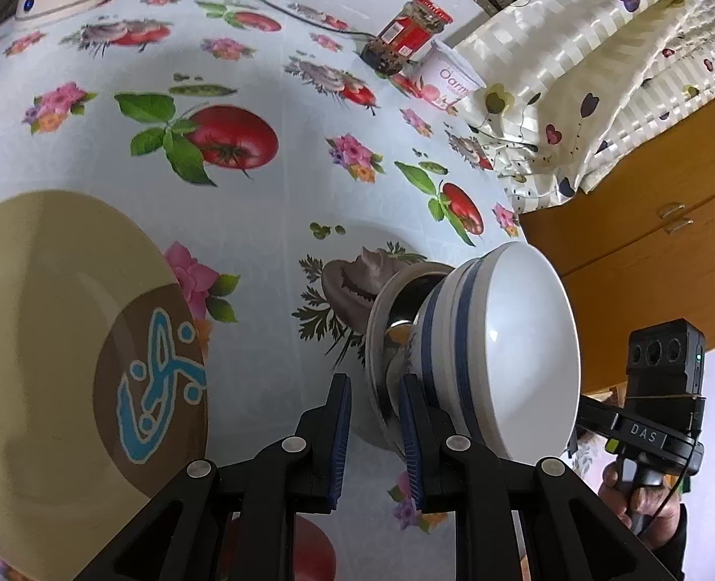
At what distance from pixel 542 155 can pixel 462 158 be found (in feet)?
1.21

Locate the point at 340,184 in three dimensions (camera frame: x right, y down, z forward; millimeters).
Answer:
(-13, -77, 220)

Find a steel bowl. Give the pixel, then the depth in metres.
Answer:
(381, 328), 0.143 metres

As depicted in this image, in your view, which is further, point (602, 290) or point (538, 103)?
point (602, 290)

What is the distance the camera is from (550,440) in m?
0.12

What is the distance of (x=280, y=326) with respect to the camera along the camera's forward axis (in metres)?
0.15

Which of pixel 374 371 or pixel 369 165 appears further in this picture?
pixel 369 165

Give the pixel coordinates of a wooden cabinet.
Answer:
(679, 228)

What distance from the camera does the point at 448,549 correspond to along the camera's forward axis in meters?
0.15

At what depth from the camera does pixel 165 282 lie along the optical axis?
0.10 m

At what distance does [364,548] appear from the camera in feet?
0.41

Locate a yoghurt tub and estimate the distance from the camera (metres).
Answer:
(450, 78), 0.378 metres

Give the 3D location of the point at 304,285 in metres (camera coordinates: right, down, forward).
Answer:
(-0.029, -0.003, 0.171)

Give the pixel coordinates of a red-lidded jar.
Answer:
[405, 33]

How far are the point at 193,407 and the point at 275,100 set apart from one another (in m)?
0.23

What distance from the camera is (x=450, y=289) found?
0.402 feet

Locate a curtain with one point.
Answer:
(603, 75)

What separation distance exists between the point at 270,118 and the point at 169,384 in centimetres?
20.1

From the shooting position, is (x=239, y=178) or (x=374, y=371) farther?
(x=239, y=178)

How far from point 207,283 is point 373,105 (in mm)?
279

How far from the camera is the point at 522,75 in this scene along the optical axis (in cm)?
46.1

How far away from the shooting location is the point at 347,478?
0.14m
